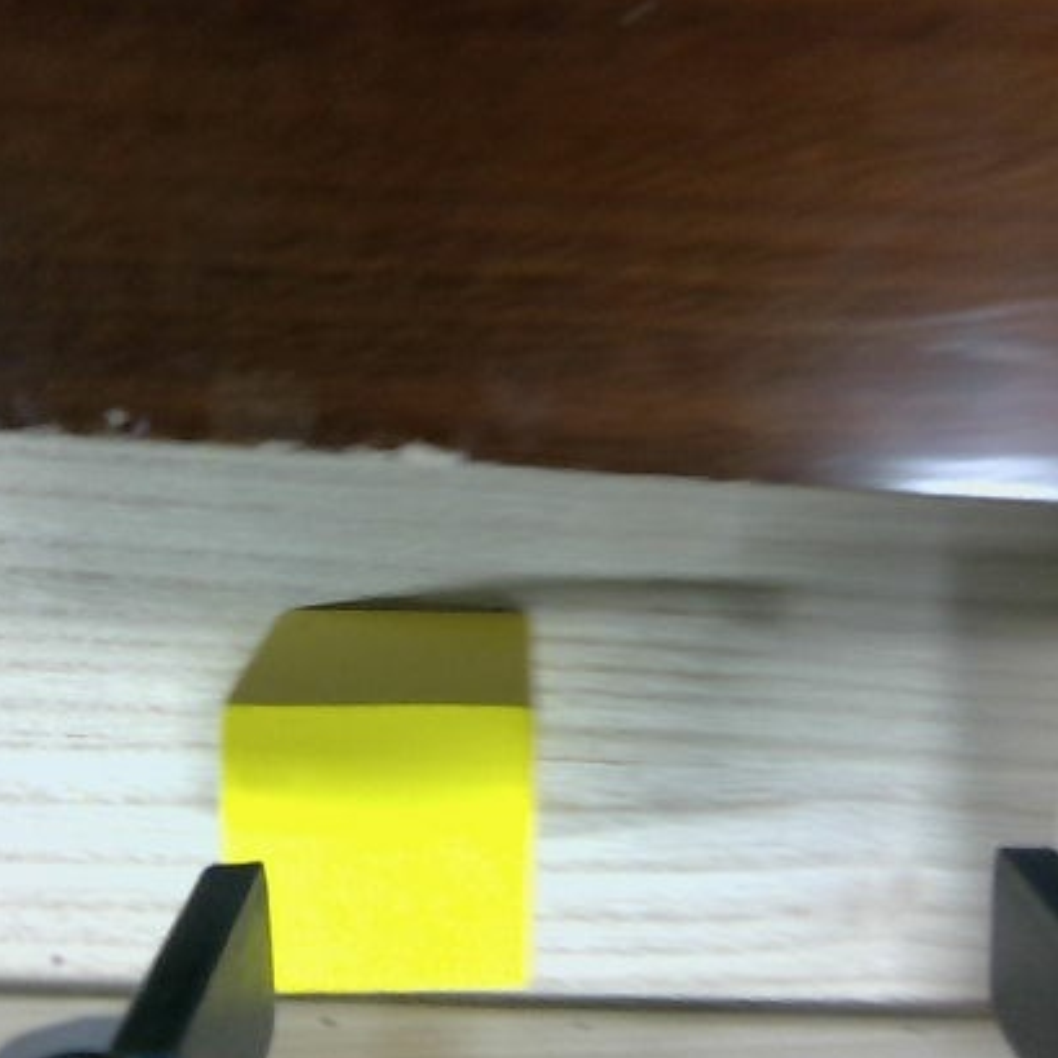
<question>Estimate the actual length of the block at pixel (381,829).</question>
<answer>Tip to tip, the block at pixel (381,829) measures about 2.8 inches.</answer>
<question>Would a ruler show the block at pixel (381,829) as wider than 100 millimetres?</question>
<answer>No.</answer>
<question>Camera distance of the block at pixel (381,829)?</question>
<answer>Looking through the camera, the block at pixel (381,829) is about 7.4 inches away.</answer>
